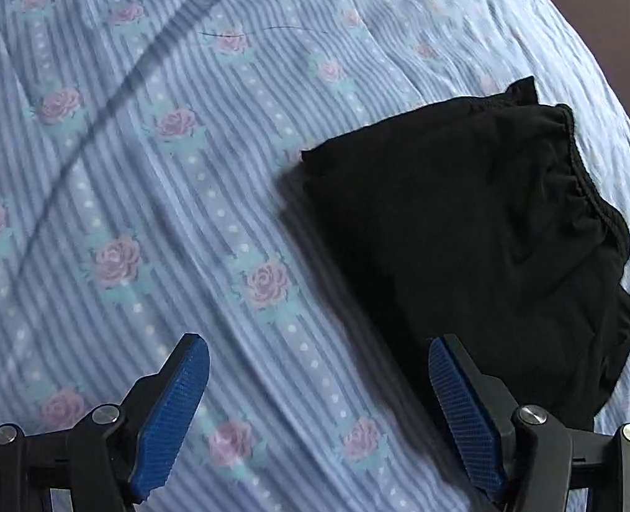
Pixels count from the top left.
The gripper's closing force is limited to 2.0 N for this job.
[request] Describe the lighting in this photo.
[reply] Soft daylight with gentle shadows.
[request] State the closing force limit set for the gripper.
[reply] The closing force limit is 2.0 N.
[request] Tell me how far into the scene the sheet at column 107, row 98 sits, measured from the camera. Answer in centimetres.
[reply] 17
[request] Tell me how far into the scene point column 594, row 337 sits, measured from the camera. Answer in centimetres.
[reply] 24
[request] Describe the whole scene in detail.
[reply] A folded black garment with a gathered edge lies on a blue striped fabric printed with pink roses and pale dots. Two black gripper fingers with blue textured pads reach in from the bottom of the view. A small patch of plain brownish surface shows in the top right corner.
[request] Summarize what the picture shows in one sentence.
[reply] A robot gripper with blue-padded fingers is poised over a striped floral fabric with a folded black piece of clothing on it.
